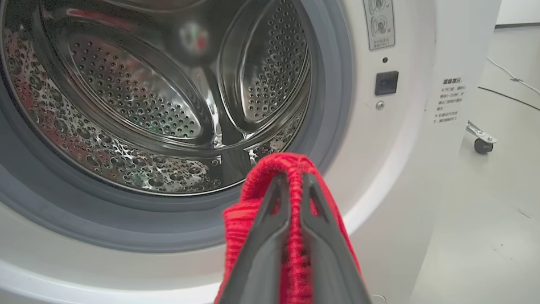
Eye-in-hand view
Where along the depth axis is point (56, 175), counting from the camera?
It's about 29 centimetres away.
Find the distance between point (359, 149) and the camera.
Close to 27 centimetres.
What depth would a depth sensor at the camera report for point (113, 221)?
Approximately 30 centimetres.
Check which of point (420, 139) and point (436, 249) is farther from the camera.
Farther: point (436, 249)
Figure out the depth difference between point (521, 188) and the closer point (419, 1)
Point (521, 188) is 59 centimetres farther back.
